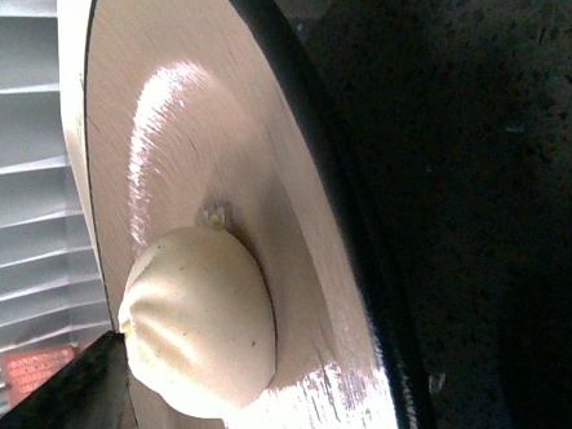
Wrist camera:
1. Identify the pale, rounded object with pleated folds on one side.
It looks like a white bun, similar to a steamed bun.
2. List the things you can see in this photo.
A pale bun on a shiny tan surface with a dark rim, a speckled dark surface, a grey slatted structure and a small reddish-orange object.
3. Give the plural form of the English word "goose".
The plural of "goose" is "geese".
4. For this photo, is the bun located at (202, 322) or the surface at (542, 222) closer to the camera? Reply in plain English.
the surface at (542, 222)
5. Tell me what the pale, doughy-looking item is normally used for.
It is normally eaten as food.
